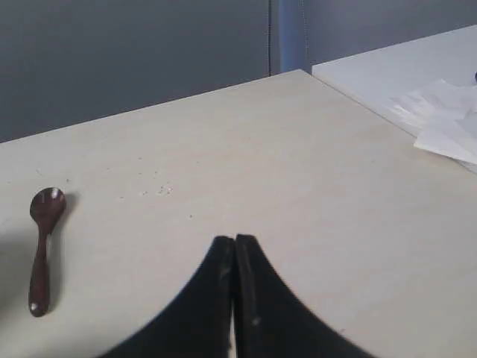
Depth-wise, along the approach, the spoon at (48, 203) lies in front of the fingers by 29.3 cm.
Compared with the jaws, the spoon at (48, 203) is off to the left.
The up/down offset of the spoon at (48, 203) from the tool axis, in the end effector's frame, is 12.4 cm down.
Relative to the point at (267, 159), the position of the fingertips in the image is lower.
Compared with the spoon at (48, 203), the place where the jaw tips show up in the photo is lower.
